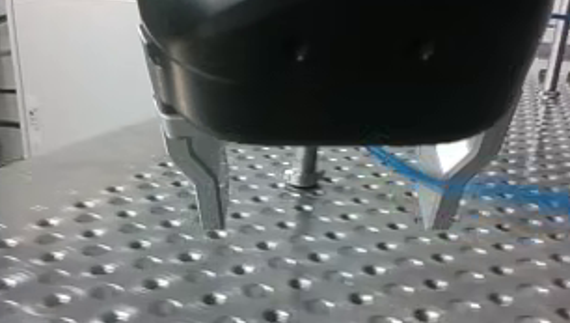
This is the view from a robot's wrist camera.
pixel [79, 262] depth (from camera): 18.5 cm
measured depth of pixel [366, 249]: 20.5 cm
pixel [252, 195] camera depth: 25.0 cm
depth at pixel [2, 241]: 19.7 cm
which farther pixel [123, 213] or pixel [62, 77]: pixel [62, 77]
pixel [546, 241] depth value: 22.0 cm
